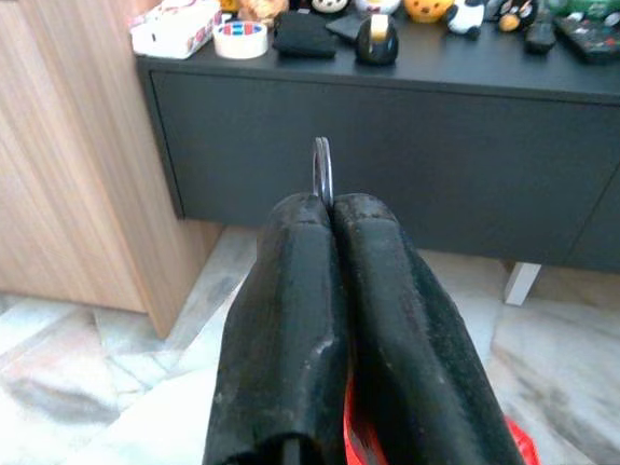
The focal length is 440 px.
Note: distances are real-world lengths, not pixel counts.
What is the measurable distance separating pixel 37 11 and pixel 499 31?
753mm

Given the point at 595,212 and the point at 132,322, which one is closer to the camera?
the point at 595,212

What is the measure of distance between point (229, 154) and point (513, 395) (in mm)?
726

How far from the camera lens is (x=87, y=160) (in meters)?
0.653

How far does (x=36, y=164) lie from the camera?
0.682 meters

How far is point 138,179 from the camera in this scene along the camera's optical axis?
77.5cm

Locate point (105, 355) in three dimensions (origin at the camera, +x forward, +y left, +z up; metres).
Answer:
(0.928, 0.438, -0.263)

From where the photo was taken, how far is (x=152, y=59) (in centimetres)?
70.6

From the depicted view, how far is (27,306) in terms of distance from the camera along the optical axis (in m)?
1.023

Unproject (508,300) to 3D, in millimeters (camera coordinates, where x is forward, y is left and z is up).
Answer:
(1020, -464, -159)

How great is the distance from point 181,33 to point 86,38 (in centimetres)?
14.0

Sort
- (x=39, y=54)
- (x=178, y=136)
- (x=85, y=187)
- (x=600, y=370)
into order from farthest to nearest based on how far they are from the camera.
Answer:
(x=600, y=370) → (x=178, y=136) → (x=85, y=187) → (x=39, y=54)

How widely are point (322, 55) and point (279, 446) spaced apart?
733mm

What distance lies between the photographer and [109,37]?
2.141 feet

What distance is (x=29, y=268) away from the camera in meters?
0.878

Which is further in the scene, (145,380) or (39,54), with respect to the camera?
(145,380)

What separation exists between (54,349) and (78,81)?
2.022ft

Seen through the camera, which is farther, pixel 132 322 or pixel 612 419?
pixel 132 322

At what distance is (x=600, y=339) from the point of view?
96.1 centimetres

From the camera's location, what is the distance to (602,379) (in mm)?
892

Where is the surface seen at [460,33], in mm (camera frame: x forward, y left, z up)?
(803, -280, 368)

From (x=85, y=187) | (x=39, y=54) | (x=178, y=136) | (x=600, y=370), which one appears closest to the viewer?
(x=39, y=54)

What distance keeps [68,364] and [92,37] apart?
660 millimetres
